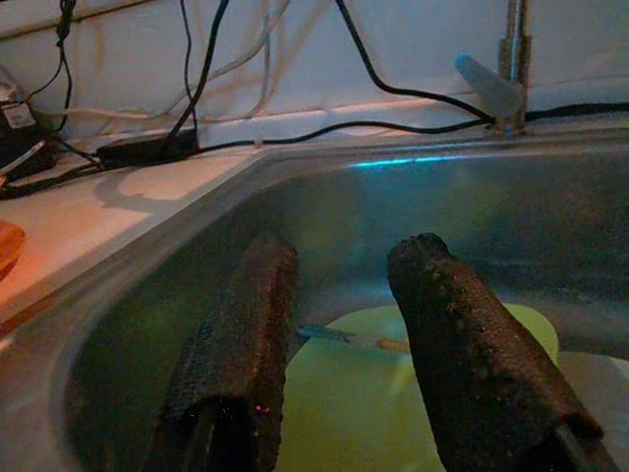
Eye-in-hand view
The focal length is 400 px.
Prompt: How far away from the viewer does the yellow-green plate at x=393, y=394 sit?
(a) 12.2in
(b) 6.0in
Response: a

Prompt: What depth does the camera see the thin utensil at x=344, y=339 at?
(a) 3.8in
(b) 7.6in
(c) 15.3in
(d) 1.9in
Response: c

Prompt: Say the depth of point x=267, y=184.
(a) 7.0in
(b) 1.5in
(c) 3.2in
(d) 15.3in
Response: d

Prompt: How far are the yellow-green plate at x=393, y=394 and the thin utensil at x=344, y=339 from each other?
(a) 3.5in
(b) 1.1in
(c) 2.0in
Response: a

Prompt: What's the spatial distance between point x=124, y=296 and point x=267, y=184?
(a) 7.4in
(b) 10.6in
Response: a

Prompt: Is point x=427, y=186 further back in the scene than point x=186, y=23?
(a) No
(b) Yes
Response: a

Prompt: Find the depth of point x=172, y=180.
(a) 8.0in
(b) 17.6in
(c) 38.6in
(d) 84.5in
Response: b

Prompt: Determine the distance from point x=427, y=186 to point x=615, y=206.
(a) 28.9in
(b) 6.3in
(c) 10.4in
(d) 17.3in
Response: b

